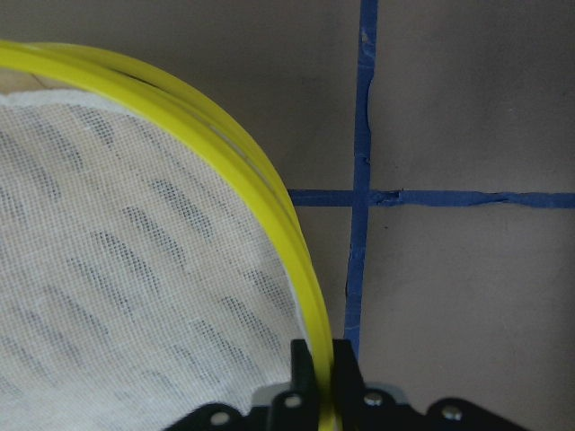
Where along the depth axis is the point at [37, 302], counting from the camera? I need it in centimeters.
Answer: The point at [37, 302] sits about 16.6 cm away.
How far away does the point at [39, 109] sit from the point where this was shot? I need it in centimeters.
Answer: I'd estimate 15.0 cm.
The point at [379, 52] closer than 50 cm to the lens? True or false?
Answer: True
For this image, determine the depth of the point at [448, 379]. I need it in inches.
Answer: I'd say 11.1 in.
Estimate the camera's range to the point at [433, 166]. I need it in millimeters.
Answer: Somewhere near 254 mm.
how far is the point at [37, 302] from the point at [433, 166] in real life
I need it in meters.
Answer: roughly 0.217 m
